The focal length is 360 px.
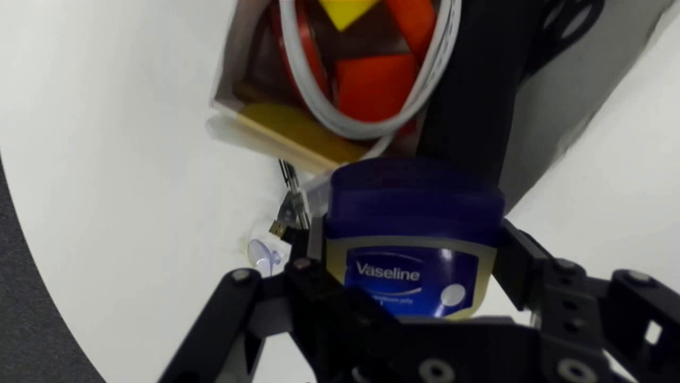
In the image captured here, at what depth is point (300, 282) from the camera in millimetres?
108

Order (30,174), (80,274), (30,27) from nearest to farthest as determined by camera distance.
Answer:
(30,27)
(30,174)
(80,274)

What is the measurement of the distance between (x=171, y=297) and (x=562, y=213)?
14.92 inches

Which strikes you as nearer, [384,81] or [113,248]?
[384,81]

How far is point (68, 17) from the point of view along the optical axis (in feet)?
0.857

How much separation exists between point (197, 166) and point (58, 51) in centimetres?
12.8

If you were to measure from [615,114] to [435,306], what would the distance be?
25.1 cm

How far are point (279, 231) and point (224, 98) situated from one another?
15.2cm

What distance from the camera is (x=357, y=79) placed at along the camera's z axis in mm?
227

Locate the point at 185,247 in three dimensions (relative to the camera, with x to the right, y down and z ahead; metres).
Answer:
(-0.140, 0.053, 0.342)

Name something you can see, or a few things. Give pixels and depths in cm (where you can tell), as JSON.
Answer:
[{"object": "USB plug", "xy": [277, 229], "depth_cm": 32.1}, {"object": "dark blue lid", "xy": [414, 204], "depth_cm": 14.0}, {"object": "jar", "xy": [417, 234], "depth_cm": 14.1}, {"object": "label", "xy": [409, 279], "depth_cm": 14.4}, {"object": "white table", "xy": [133, 186], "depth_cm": 31.6}, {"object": "little clear suction cup", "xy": [261, 257]}]

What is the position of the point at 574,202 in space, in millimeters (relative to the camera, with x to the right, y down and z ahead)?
(209, 10, 317)

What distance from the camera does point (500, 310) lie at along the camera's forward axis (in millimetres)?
370

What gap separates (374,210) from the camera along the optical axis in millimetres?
142

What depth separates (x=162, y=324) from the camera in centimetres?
38.3

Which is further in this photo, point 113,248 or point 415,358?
point 113,248

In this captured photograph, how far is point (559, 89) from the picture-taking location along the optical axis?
0.218 meters

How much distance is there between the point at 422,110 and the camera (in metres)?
0.233
